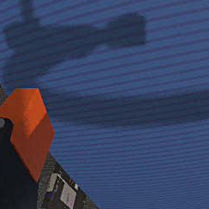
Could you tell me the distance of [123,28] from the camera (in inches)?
11.33

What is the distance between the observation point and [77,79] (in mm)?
356

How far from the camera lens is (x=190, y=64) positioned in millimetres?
302

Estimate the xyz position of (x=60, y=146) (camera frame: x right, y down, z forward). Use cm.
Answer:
(-8.7, 8.1, 47.6)

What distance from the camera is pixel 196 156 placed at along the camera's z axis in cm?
42.6

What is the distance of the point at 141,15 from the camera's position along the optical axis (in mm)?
271

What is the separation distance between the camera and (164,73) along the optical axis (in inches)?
12.59

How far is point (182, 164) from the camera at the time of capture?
0.450 metres

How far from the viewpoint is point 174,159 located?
44.2cm

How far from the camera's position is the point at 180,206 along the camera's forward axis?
575mm

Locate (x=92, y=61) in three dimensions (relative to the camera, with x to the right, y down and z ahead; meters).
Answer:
(-0.017, -0.057, 0.329)

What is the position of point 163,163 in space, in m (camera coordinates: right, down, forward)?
(0.108, 0.114, 0.455)
